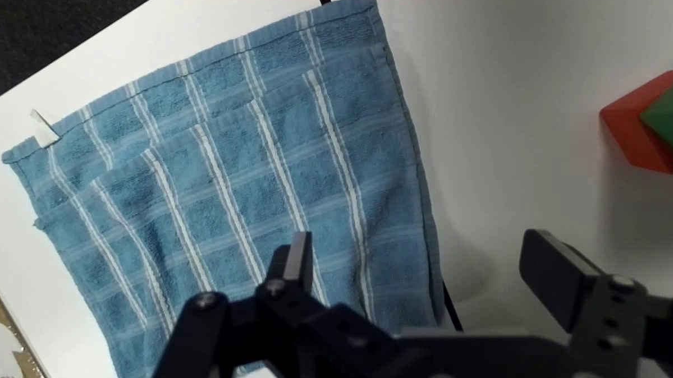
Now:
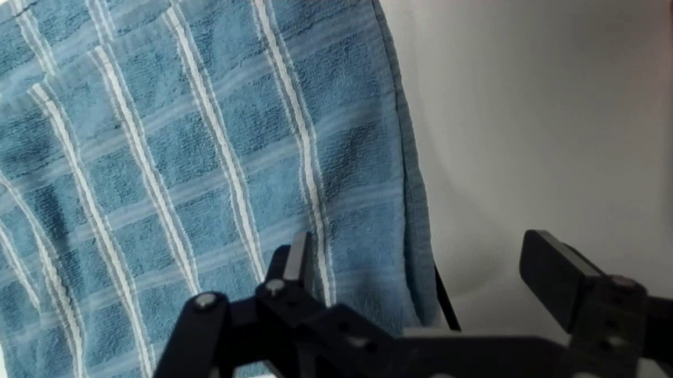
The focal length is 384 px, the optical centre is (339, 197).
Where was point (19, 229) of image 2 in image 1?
[124, 253]
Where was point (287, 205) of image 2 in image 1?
[341, 242]
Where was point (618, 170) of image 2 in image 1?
[565, 218]
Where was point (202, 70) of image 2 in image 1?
[276, 143]
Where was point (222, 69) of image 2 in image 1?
[291, 144]
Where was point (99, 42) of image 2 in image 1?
[197, 120]
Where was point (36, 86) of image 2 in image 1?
[147, 150]
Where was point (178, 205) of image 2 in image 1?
[254, 237]
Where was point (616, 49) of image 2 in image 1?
[563, 141]
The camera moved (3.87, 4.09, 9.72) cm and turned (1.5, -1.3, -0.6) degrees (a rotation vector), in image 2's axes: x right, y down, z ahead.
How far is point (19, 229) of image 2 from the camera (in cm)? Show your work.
Same point in image 1: (124, 253)
Lens distortion: small
With the camera's turn undone = (124, 253) rotated by (-1.5, 1.3, 0.6) degrees = (134, 260)
Disparity in x = 134 − 19 = 115 px
Pixels from centre = 134 − 339 = -205 px
Depth = (focal length × move right − pixels from centre × move ahead) ÷ disparity = (384 × 3.87 − (-205) × 9.72) ÷ 115 = (1486.08 − (-1992.6)) ÷ 115 = 3478.68 ÷ 115 = 30.2 cm
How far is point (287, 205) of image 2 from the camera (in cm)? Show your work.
Same point in image 1: (341, 242)
Lens distortion: small
With the camera's turn undone = (341, 242) rotated by (-1.5, 1.3, 0.6) degrees = (349, 252)
Disparity in x = 349 − 287 = 62 px
Pixels from centre = 349 − 339 = 10 px
Depth = (focal length × move right − pixels from centre × move ahead) ÷ disparity = (384 × 3.87 − 10 × 9.72) ÷ 62 = (1486.08 − 97.2) ÷ 62 = 1388.88 ÷ 62 = 22.4 cm
